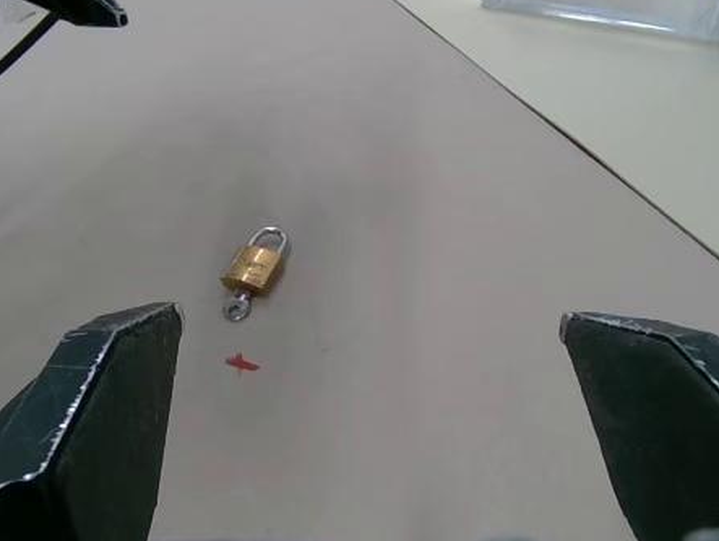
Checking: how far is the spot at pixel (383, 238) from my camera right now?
~29 cm.

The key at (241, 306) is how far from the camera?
~27 cm.

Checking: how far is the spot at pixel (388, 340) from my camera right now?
~26 cm.

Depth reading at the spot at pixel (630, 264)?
~28 cm.

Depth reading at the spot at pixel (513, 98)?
~38 cm.

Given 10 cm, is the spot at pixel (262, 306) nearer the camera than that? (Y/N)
N.

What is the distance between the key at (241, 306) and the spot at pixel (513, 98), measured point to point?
~21 cm.

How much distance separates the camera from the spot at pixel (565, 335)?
~11 cm.

